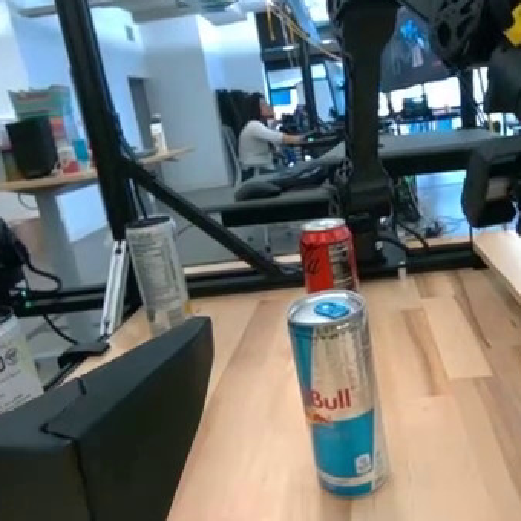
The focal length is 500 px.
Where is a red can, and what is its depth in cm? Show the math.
Location: (327, 253)
Edge pixels: (301, 255), (353, 253)
Size in the image = √((353 - 301)² + (255 - 253)²) = 52 px
Physical size ≈ 6.3 cm
Distance from the camera = focal length · physical size / size in the image = 500 · 6.3 / 52 = 60.6 cm
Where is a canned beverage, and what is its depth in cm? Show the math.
Location: (150, 232)
Edge pixels: (136, 280), (182, 268)
Size in the image = √((182 - 136)² + (280 - 268)²) = 48 px
Physical size ≈ 5.7 cm
Distance from the camera = focal length · physical size / size in the image = 500 · 5.7 / 48 = 59.4 cm
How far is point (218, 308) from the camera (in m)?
0.739
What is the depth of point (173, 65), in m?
4.902
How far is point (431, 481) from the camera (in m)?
0.350
